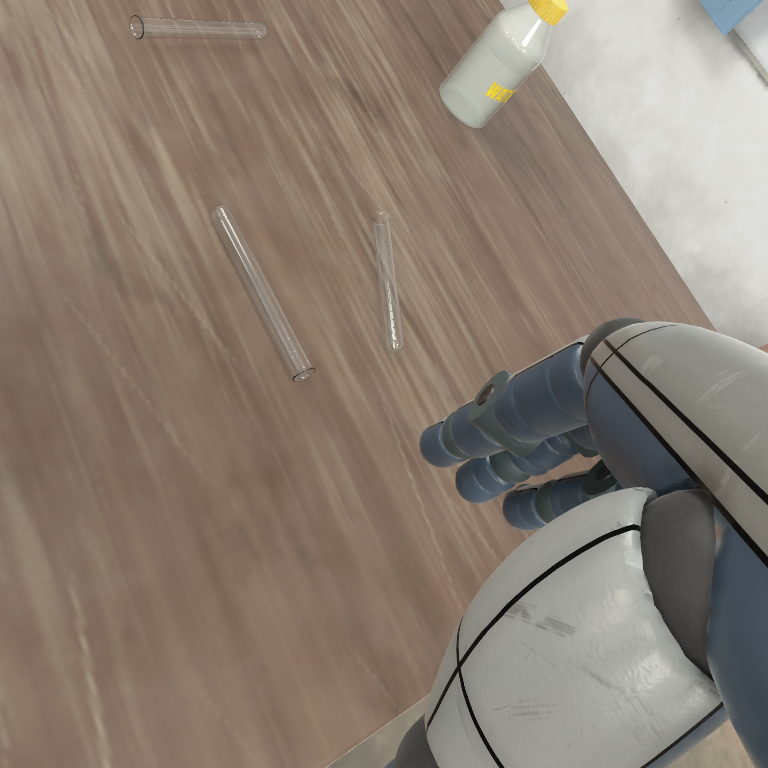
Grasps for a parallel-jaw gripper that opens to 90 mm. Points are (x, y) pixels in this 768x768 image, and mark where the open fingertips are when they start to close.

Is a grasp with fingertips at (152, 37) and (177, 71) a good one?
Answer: No

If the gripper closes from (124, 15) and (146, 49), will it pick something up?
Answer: No

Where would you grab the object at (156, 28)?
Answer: [[198, 16], [228, 54]]

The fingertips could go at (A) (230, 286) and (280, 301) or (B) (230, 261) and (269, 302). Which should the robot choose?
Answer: A

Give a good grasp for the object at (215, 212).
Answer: [[224, 280], [273, 284]]

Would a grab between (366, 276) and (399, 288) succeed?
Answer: Yes

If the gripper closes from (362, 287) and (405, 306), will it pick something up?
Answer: Yes

